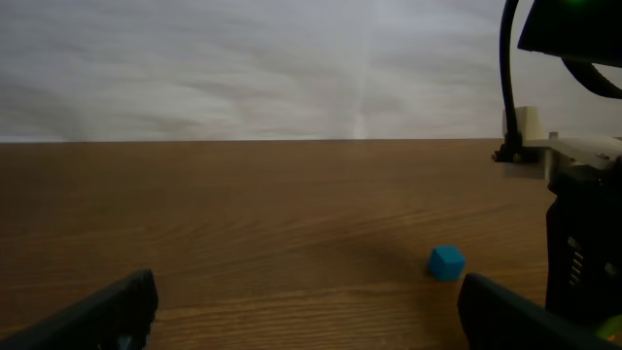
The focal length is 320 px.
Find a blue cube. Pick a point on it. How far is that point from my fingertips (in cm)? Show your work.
Where the fingertips would meet: at (304, 292), depth ≈ 9.6 cm
Blue cube: at (446, 262), depth ≈ 33.5 cm
Forward = object depth - fingertip depth = 33.5 - 9.6 = 23.9 cm
Right of the fingertips ≈ 15.2 cm
Down from the fingertips ≈ 5.7 cm
Total distance = √(forward² + right² + down²) = √(23.9² + 15.2² + 5.7²) = 28.9 cm
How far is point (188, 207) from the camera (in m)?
0.425
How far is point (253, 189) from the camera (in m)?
0.477
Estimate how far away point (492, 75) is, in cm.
66.2
